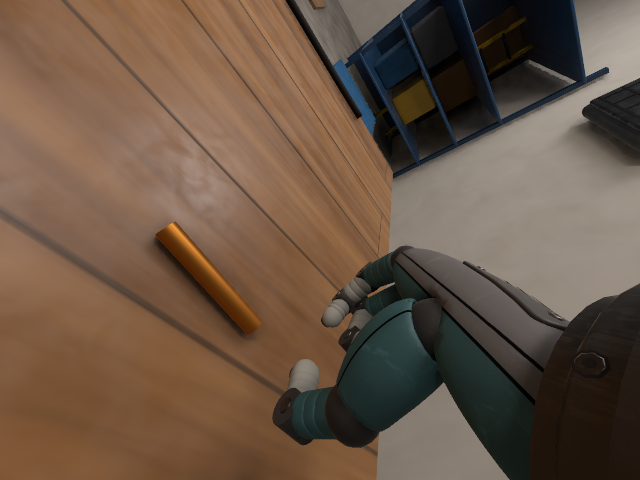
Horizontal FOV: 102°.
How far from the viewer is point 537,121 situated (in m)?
2.79

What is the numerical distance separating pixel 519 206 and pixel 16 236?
2736mm

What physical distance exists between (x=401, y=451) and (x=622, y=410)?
1.93 metres

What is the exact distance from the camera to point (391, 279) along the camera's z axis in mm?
129

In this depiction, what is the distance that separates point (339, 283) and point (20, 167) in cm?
29.5

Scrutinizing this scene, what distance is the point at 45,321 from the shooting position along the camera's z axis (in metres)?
0.13

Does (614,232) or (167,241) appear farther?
(614,232)

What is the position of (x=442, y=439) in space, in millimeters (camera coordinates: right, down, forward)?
(661, 1077, 1409)

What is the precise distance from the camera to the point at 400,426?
1.57 metres

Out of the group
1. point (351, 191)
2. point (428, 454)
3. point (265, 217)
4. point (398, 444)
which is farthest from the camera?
point (398, 444)

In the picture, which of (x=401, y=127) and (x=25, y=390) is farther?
(x=401, y=127)

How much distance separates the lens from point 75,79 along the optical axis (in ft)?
0.58

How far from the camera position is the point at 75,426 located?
125 mm

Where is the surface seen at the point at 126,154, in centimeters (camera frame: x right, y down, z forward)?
(-13.8, -6.1, 18.6)

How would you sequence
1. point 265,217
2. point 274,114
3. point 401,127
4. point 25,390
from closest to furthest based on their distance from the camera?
point 25,390
point 265,217
point 274,114
point 401,127

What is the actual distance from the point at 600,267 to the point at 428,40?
3.55 metres

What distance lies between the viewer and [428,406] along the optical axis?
155.8 centimetres

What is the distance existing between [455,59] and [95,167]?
4904 mm

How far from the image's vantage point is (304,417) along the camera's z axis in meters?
0.09

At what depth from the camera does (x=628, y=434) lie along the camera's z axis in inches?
1.07

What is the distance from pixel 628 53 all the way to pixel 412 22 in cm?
256.9

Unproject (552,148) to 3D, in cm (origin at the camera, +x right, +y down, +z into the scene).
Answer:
(213.1, -83.8, 239.3)

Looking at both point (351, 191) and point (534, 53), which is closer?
point (351, 191)
